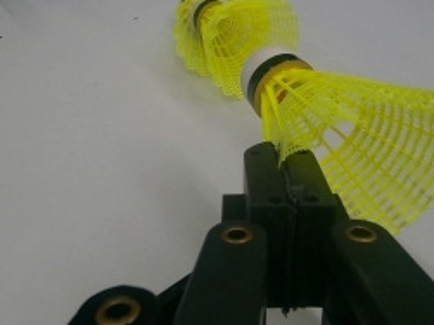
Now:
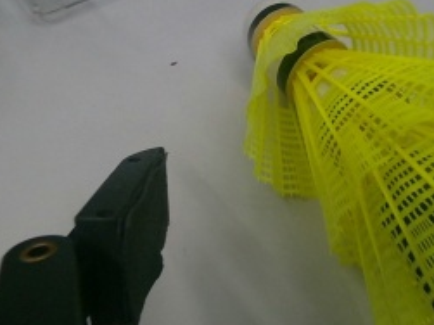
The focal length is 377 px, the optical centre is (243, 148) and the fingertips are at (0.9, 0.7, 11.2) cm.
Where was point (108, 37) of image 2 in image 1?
[96, 3]
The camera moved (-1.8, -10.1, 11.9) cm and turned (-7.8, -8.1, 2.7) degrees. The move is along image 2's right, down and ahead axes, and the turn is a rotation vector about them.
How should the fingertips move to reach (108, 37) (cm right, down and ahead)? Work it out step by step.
In image 1: (96, 3)
Lens distortion: small
With the camera's turn undone = (96, 3) rotated by (7.8, 8.1, -2.7) degrees = (140, -45)
Disparity in y = -45 - 37 = -82 px
Pixels from centre = -45 - 148 = -193 px
Depth = (focal length × move down - pixels from centre × move ahead) / disparity = (377 × (-10.1) - (-193) × 11.9) / (-82) = (-3807.7 - (-2296.7)) / (-82) = -1511 / (-82) = 18.4 cm
Right of the camera = (x - centre x) × depth / focal length = (108 - 243) × 18.4 / 377 = -6.6 cm
Down from the camera = (y - centre y) × depth / focal length = (37 - 148) × 18.4 / 377 = -5.4 cm
Offset = (right, down, depth) - fingertips = (-6.6, -5.4, 18.4) - (0.9, 0.7, 11.2) = (-7.5, -6.1, 7.2) cm
If I closed now, would that point be between the fingertips? no
